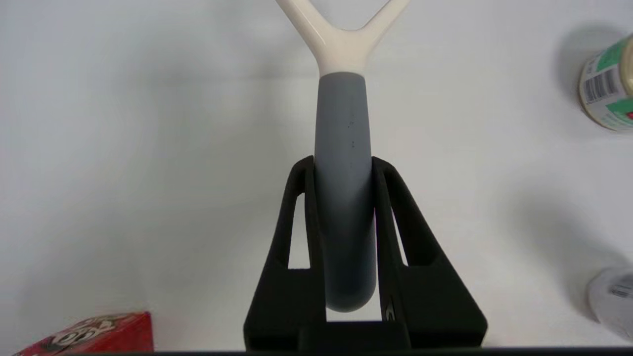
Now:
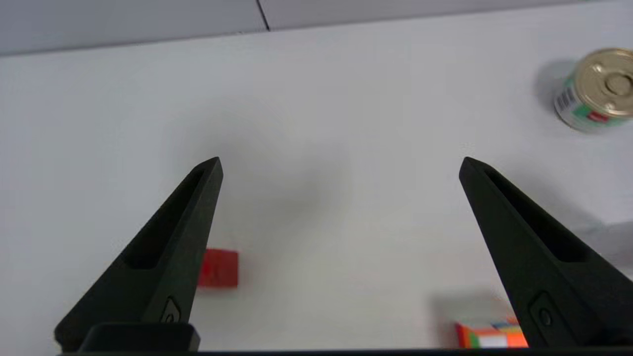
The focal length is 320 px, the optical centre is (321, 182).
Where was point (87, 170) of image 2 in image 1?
out of view
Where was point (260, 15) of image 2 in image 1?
out of view
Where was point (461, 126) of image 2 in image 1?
[458, 121]
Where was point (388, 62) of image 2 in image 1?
[359, 18]
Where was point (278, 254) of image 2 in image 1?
[208, 312]
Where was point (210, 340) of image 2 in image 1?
out of view
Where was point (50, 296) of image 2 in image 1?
out of view
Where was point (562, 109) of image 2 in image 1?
[591, 99]
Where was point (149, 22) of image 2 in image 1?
out of view
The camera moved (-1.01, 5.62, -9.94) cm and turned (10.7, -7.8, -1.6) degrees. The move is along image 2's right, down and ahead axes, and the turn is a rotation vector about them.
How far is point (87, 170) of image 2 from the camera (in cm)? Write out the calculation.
In image 1: out of view, so can't triangulate
Estimated depth ≈ 35.0 cm
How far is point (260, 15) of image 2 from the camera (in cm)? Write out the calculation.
In image 1: out of view, so can't triangulate
Estimated depth ≈ 35.4 cm
